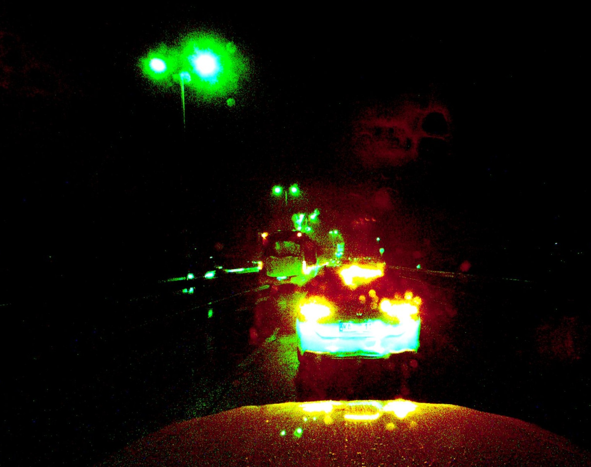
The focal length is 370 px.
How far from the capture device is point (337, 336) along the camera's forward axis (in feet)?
15.3

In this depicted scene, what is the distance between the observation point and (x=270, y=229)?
1915 centimetres

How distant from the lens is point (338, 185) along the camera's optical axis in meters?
4.78

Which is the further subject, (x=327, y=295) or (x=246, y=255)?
(x=246, y=255)

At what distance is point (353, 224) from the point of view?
4.88m

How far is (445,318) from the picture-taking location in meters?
9.11

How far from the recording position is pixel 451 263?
33806 millimetres

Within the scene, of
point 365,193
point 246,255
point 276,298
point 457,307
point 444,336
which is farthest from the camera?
point 246,255

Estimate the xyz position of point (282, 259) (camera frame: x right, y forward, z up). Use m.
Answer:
(-0.63, 19.00, -1.30)

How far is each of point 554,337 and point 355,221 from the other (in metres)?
4.94

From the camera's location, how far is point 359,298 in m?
4.69

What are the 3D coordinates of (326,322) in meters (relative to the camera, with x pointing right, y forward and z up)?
(0.40, 4.72, -1.12)

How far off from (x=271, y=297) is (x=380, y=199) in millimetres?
14759

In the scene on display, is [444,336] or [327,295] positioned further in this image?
[444,336]

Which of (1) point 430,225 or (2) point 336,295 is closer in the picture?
(2) point 336,295

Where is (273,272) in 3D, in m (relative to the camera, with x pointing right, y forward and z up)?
(-1.09, 19.02, -1.93)

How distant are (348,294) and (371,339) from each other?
0.64 meters

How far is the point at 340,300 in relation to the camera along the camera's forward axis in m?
4.73

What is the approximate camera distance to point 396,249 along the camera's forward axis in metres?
74.1

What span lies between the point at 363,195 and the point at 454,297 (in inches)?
418

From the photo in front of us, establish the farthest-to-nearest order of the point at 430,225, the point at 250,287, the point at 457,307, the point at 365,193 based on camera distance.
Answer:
the point at 430,225, the point at 250,287, the point at 457,307, the point at 365,193

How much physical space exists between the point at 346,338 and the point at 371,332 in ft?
1.05

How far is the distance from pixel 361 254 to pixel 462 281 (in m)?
17.1
